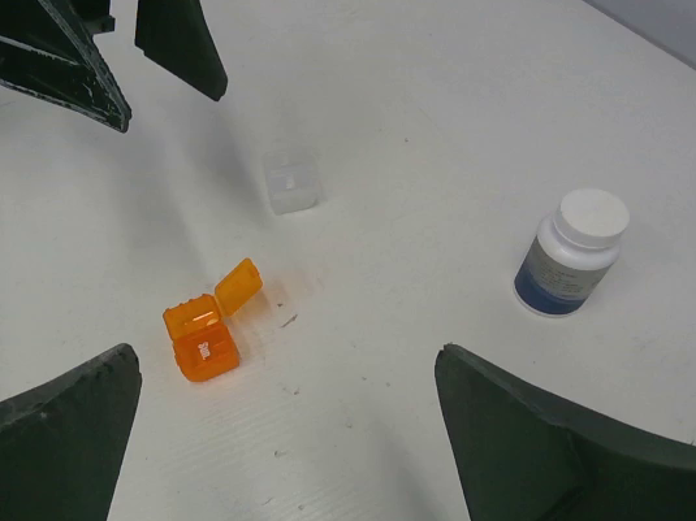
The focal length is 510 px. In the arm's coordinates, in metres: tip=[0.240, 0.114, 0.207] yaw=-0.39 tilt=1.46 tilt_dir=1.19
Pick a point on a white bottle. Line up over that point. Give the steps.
White bottle: at (573, 251)
Going straight down, the gripper lands at: (319, 496)
Error right in the picture ≈ 0.163 m
Error up in the picture ≈ 0.125 m
Picture right, in the arm's axes = (cos(yaw), sin(yaw)) = (cos(-0.39), sin(-0.39)) = (0.925, -0.380)
Picture up, in the arm's axes = (-sin(yaw), cos(yaw)) = (0.380, 0.925)
Move = error right · picture right + error up · picture up = 0.163 · (0.925, -0.380) + 0.125 · (0.380, 0.925) = (0.198, 0.054) m
New position = tip + move = (0.240, 0.114) + (0.198, 0.054) = (0.438, 0.168) m
Distance to move = √(0.198² + 0.054²) = 0.205 m
Already lined up (within 0.02 m)? 0.205 ≥ 0.02, so no
